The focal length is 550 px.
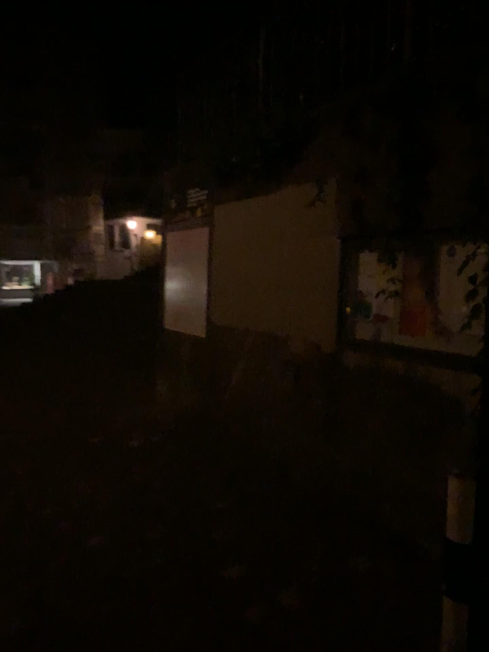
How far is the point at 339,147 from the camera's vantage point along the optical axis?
114 inches

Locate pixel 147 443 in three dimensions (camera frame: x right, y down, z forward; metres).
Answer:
(-0.77, 1.00, 4.40)

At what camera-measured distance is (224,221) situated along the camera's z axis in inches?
171

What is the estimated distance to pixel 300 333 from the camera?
3463mm

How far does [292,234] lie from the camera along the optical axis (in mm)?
3518

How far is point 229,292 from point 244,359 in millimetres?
552

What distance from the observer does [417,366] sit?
2.64 m

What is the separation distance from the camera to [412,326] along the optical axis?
8.87 feet

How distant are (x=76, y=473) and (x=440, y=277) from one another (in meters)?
2.74

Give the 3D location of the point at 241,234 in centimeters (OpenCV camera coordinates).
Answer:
(-1, -63, 409)

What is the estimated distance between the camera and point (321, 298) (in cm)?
329

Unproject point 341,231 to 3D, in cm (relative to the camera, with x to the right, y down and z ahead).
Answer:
(55, -49, 310)

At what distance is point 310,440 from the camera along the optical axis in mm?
3365

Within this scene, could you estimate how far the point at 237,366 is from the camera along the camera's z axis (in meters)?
4.17
